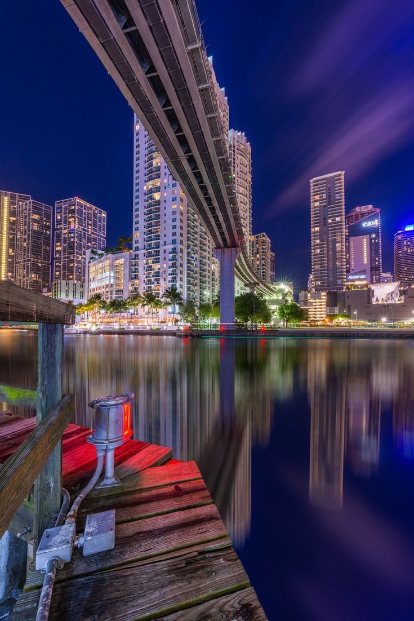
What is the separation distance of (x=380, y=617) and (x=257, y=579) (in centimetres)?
127

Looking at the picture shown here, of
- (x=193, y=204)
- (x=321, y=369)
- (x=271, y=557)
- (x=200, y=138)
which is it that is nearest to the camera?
(x=271, y=557)

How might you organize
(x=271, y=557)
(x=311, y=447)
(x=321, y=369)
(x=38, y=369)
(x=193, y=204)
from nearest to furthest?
(x=38, y=369), (x=271, y=557), (x=311, y=447), (x=321, y=369), (x=193, y=204)

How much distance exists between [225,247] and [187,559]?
56.7m

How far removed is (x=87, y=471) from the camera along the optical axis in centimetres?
361

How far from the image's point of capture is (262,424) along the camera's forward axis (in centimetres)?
777

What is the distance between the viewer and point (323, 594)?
9.82 feet

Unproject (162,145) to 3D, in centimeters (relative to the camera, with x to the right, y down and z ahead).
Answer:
(-511, -1893, 3055)

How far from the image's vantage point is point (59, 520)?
2494mm

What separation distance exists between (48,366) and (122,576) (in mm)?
1795

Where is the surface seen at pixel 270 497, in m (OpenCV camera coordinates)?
(1.11, 3.25, 4.62)

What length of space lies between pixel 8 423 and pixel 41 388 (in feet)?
13.1

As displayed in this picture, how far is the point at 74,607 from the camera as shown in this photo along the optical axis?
1852mm

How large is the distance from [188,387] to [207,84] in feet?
81.5

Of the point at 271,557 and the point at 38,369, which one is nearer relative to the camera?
the point at 38,369

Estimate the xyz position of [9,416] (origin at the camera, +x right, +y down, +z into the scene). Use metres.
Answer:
(-4.15, 2.23, 5.59)

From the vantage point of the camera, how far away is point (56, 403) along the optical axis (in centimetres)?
244

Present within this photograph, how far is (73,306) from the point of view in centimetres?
241

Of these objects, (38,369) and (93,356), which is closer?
(38,369)

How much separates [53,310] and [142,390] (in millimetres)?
9498

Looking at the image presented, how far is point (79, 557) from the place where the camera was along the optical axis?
2240mm

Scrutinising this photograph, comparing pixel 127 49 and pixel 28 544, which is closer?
pixel 28 544

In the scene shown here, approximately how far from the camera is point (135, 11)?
1638 cm
